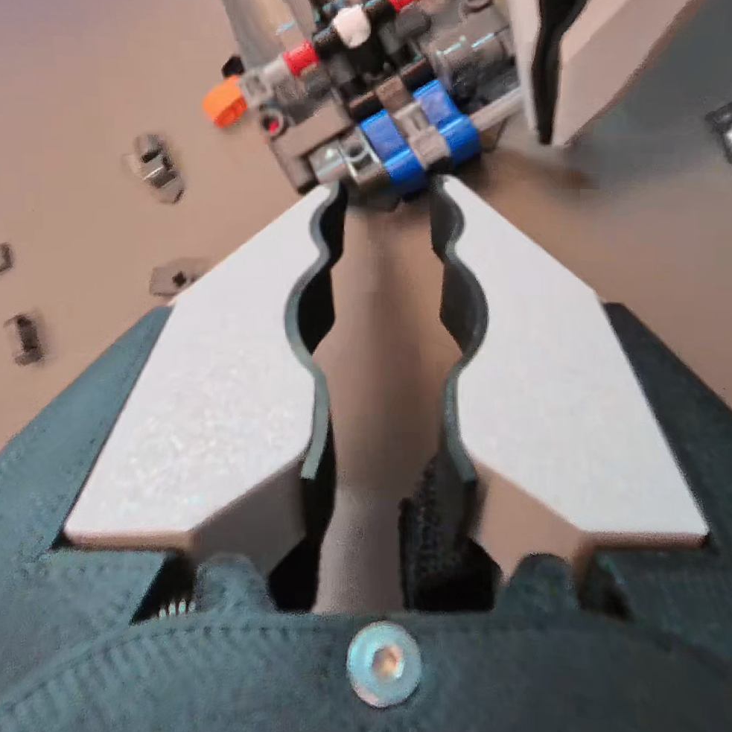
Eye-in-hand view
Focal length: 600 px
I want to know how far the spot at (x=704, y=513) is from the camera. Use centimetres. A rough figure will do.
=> 7 cm
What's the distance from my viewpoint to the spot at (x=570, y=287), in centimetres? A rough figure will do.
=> 10 cm
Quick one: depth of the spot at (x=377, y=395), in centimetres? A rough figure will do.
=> 16 cm
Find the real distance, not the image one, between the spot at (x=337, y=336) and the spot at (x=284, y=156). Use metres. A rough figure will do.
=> 0.05 m
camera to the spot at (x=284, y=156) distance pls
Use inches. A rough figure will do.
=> 6 in
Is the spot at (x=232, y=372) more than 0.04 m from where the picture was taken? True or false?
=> True
